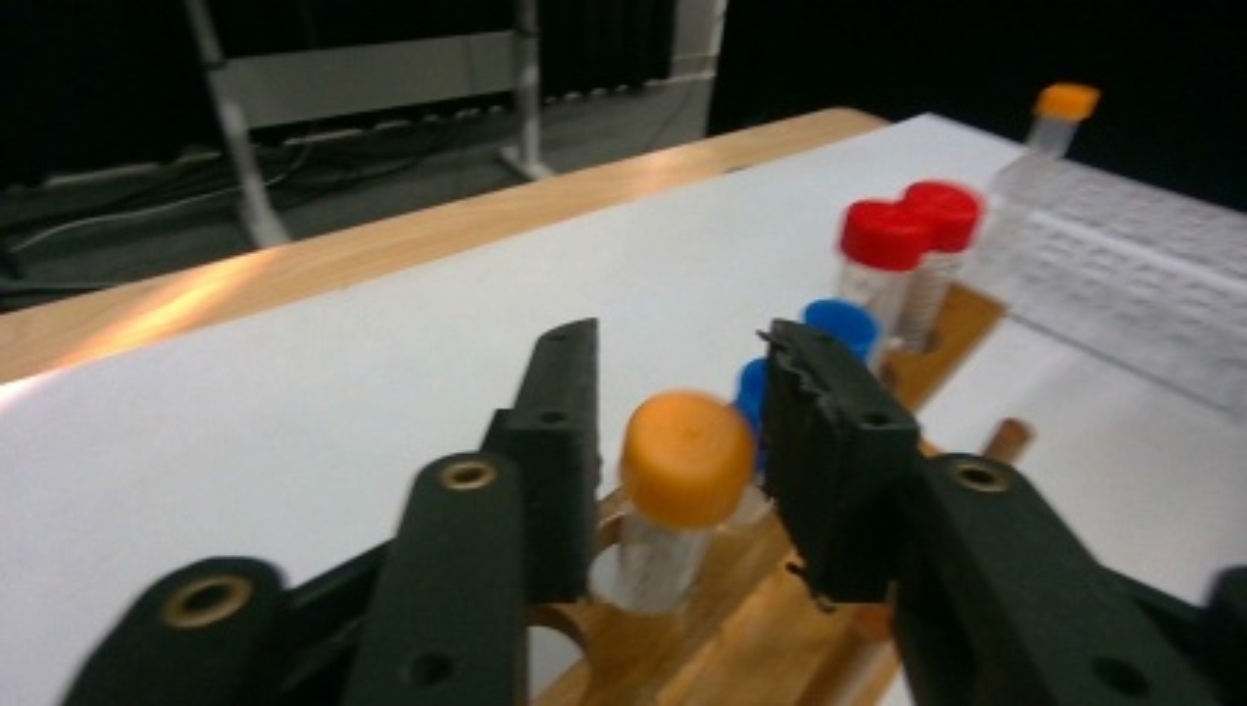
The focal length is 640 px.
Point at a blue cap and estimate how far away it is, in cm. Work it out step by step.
Position in the image: (860, 330)
Opposite edges: (816, 303), (874, 342)
Apparent size = sqrt((874 - 816)**2 + (342 - 303)**2) = 70 px
Real size ~ 1.5 cm
Depth = focal length * real size / apparent size = 640 * 1.5 / 70 = 13.7 cm
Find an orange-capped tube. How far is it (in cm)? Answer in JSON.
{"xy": [686, 463], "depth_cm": 9.7}
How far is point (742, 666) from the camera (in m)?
0.184
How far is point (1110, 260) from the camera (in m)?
0.319
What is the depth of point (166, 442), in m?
0.250
